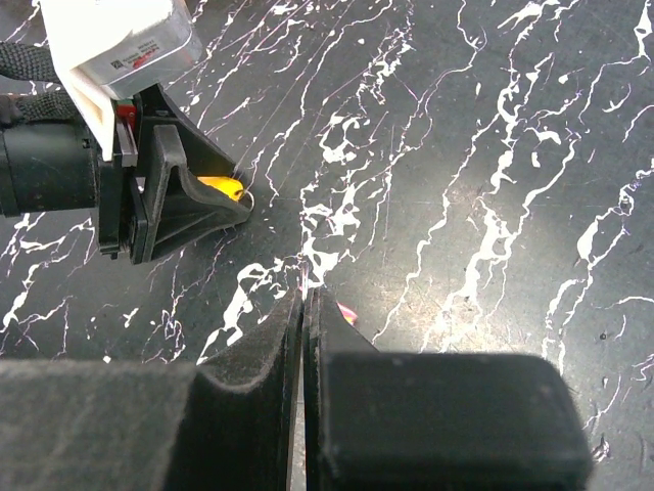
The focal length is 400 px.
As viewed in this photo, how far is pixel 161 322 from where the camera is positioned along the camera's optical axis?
291 millimetres

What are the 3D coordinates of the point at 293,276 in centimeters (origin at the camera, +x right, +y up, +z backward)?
(-2.4, -1.9, -28.4)

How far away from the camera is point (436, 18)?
0.32 metres

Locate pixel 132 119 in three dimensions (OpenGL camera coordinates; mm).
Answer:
(-91, 60, -186)

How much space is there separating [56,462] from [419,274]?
0.833 feet

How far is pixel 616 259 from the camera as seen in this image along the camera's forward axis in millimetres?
251

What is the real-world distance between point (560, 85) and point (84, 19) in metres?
0.30

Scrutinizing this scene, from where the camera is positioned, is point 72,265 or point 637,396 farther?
point 72,265

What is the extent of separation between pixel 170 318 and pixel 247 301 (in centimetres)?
6.0

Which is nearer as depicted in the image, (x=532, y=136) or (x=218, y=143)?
(x=532, y=136)

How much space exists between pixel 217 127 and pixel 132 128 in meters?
0.15

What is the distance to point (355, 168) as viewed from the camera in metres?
0.30

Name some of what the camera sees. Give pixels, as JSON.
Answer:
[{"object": "yellow tag", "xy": [223, 184]}]

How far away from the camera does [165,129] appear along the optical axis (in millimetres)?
186

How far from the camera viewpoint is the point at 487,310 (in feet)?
0.84

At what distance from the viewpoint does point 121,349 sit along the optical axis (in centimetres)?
29.2

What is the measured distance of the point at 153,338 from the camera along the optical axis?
0.29 meters

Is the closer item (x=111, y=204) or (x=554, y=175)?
(x=111, y=204)
